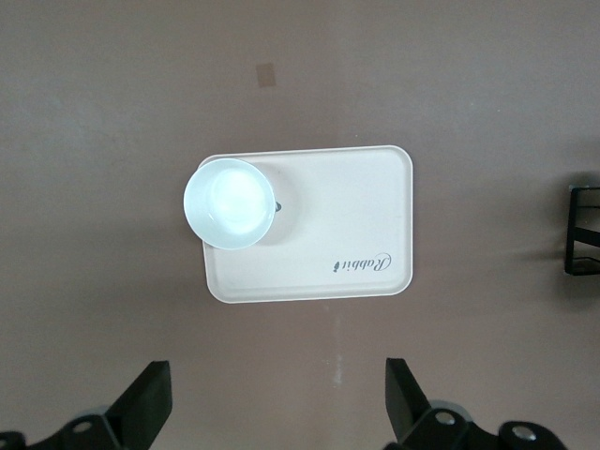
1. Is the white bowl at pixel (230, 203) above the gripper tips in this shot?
yes
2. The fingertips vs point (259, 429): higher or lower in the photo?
higher
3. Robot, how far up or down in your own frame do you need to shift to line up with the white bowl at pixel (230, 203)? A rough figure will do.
up: 3 inches
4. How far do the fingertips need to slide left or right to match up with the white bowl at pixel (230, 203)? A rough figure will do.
left: 4 inches
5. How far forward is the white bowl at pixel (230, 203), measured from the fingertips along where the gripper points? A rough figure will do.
14 inches
